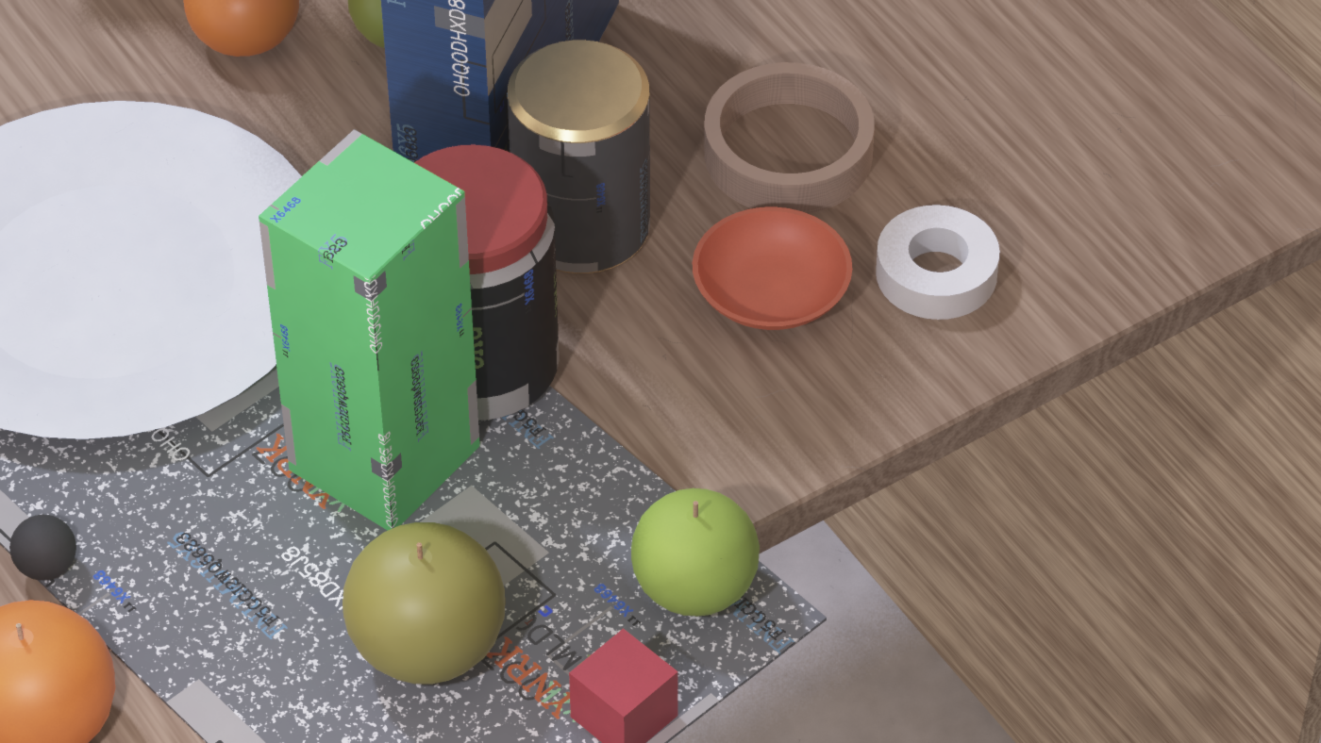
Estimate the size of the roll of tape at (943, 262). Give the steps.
True size ≈ 6.4 cm
Endpoints: (876, 258), (998, 266)
Size in the image = √((998 - 876)² + (266 - 258)²) = 122 px
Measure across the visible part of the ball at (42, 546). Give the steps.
True size ≈ 3.2 cm
Endpoints: (42, 515), (42, 580)
Size in the image = 580 - 515 = 65 px
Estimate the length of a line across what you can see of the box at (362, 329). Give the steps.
True size ≈ 9.8 cm
Endpoints: (273, 335), (472, 323)
Size in the image = √((472 - 273)² + (335 - 323)²) = 199 px
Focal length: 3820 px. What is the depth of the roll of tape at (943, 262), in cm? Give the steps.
Distance = focal length · true size / size in the image = 3820 · 6.4 / 122 = 200.4 cm
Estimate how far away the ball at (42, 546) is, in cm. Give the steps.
Distance = focal length · true size / size in the image = 3820 · 3.2 / 65 = 188.1 cm
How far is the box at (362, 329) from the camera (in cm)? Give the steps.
Distance = focal length · true size / size in the image = 3820 · 9.8 / 199 = 188.1 cm
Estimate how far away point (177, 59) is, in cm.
215.1
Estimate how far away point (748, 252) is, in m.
2.050
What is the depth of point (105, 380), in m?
1.989
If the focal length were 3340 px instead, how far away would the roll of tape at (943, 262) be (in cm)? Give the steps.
Distance = focal length · true size / size in the image = 3340 · 6.4 / 122 = 175.2 cm
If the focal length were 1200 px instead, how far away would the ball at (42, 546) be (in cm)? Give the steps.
Distance = focal length · true size / size in the image = 1200 · 3.2 / 65 = 59.1 cm
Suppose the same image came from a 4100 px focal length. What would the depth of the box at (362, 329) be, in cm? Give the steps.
Distance = focal length · true size / size in the image = 4100 · 9.8 / 199 = 201.9 cm
